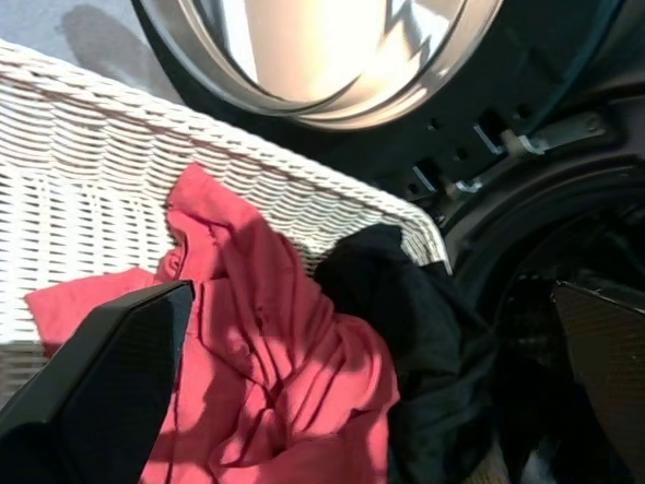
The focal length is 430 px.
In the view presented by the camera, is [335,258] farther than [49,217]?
Yes

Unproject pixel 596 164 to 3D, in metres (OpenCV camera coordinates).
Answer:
(0.193, -0.055, 0.300)

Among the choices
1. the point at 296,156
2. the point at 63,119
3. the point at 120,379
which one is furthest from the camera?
the point at 296,156

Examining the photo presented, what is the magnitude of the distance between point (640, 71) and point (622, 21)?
3.8 cm

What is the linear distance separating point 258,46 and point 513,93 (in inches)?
8.13

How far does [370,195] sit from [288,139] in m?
0.138

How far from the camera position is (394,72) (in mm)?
303

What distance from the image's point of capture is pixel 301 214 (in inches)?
11.72

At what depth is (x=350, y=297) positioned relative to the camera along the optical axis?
275 mm

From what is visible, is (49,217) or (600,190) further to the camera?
(600,190)

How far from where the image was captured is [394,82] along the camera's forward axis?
0.308m

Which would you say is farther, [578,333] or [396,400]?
[396,400]

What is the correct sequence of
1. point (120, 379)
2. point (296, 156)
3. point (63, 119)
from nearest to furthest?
1. point (120, 379)
2. point (63, 119)
3. point (296, 156)

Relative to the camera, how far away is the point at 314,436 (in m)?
0.217

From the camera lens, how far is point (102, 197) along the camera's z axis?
23.0 cm

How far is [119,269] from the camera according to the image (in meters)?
0.224

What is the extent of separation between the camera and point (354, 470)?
0.717 ft

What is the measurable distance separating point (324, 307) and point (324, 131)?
18.6 centimetres

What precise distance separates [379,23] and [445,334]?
0.704 ft

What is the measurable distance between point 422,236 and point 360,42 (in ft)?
0.551

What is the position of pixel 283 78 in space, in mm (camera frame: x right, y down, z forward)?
(-32, -136, 359)

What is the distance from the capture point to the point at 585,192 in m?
0.303

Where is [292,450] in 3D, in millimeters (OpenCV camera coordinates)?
(-15, 103, 209)
